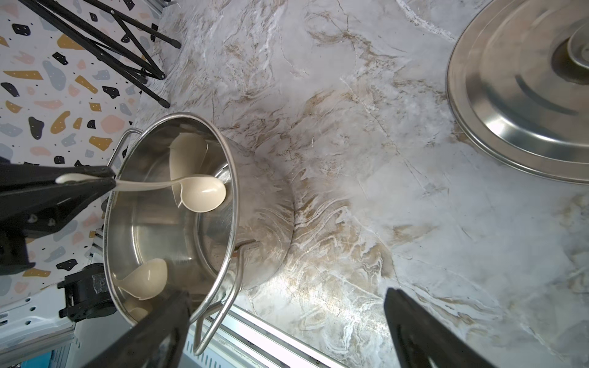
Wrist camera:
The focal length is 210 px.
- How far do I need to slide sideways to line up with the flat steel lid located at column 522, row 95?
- Roughly 0.279 m to the right for the flat steel lid located at column 522, row 95.
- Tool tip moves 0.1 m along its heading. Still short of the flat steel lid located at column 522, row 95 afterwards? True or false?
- true
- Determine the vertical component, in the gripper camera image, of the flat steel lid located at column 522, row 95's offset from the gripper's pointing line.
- Approximately 0.065 m up.
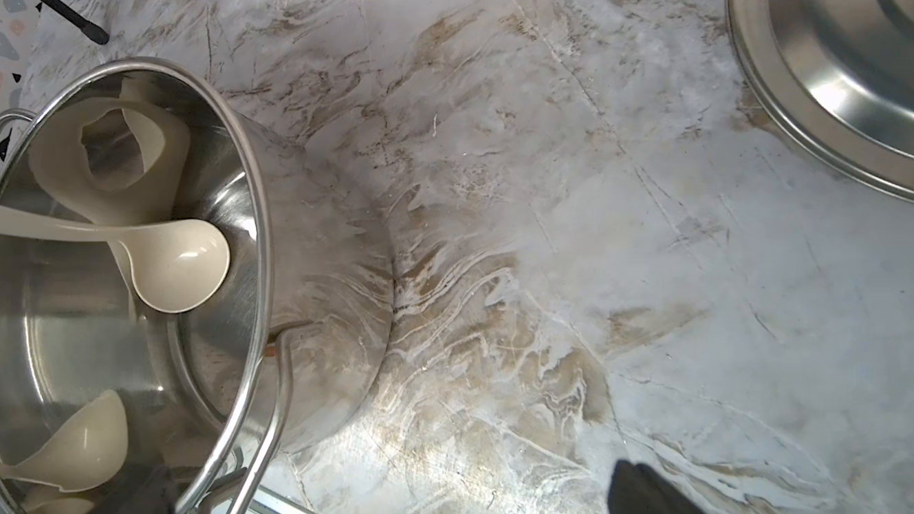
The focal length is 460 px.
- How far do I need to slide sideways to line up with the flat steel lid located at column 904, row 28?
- Roughly 0.278 m to the right for the flat steel lid located at column 904, row 28.
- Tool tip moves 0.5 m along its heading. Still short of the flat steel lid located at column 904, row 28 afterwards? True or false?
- false
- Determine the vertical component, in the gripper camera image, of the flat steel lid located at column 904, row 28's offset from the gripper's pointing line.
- Approximately 0.064 m up.
